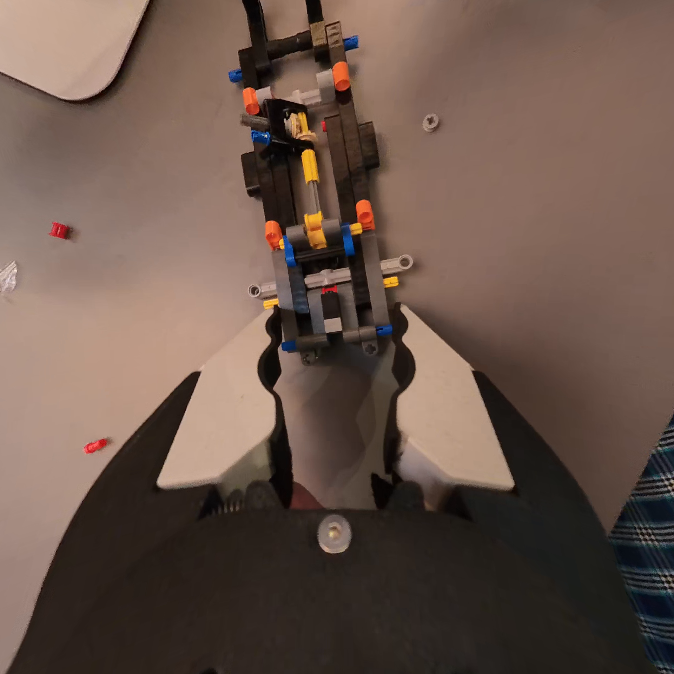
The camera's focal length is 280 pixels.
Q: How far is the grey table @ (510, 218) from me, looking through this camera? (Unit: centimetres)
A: around 14.8cm
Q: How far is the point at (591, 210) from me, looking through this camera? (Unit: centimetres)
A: around 14.5cm
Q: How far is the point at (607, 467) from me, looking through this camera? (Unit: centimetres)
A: around 14.2cm
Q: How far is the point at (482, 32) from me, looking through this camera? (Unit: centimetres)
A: around 15.0cm
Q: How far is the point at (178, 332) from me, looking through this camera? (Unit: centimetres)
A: around 16.3cm
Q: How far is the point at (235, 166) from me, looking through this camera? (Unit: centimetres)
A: around 16.1cm
